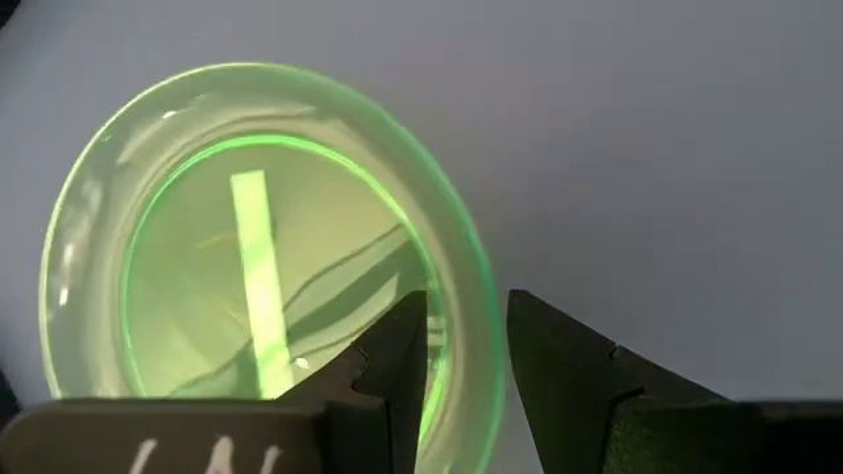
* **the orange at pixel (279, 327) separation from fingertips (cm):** no orange in this image
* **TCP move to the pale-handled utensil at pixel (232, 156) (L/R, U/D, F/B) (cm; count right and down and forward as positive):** pale-handled utensil not found
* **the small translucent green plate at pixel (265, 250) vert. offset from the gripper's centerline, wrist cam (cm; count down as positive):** -1
